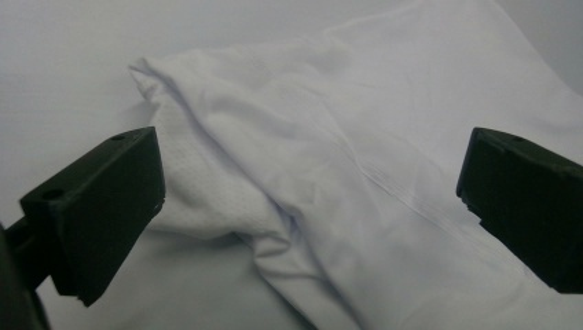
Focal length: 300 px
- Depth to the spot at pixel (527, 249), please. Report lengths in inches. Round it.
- About 3 inches.
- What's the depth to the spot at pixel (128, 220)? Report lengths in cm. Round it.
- About 7 centimetres.
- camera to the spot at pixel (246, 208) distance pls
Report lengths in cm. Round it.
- About 11 centimetres.
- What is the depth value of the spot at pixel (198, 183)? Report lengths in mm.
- About 110 millimetres.
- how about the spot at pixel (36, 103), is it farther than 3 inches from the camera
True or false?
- True.
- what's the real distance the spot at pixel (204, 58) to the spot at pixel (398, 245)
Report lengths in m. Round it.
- About 0.12 metres.
